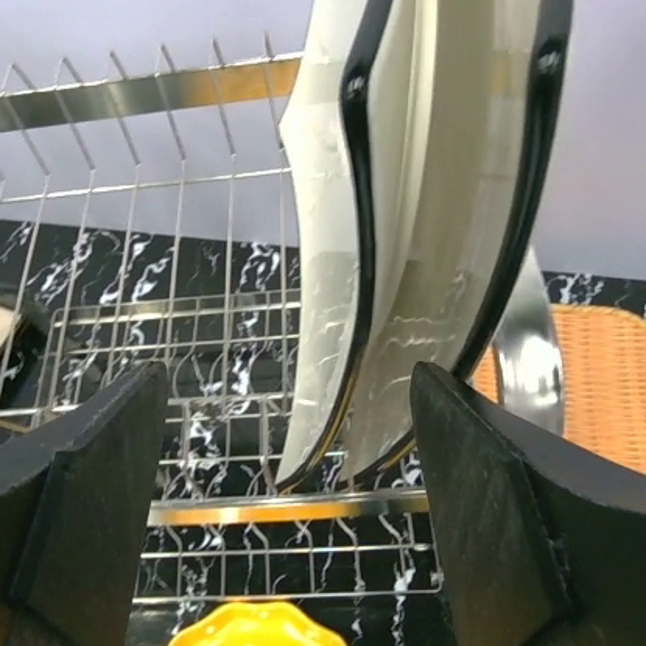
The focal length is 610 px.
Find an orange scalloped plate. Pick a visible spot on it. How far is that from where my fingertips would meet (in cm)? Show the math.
Where the fingertips would meet: at (286, 377), depth ≈ 14.9 cm
Orange scalloped plate: at (242, 632), depth ≈ 50.6 cm
Forward = object depth - fingertip depth = 50.6 - 14.9 = 35.7 cm
Right of the fingertips ≈ -4.2 cm
Down from the fingertips ≈ 26.1 cm
Straight-line distance = √(forward² + right² + down²) = √(35.7² + (-4.2)² + 26.1²) = 44.4 cm
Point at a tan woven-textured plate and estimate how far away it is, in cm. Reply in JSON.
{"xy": [624, 407], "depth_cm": 55.4}
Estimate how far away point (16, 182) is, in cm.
74.0
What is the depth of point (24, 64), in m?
0.558
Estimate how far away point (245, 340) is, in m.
0.625
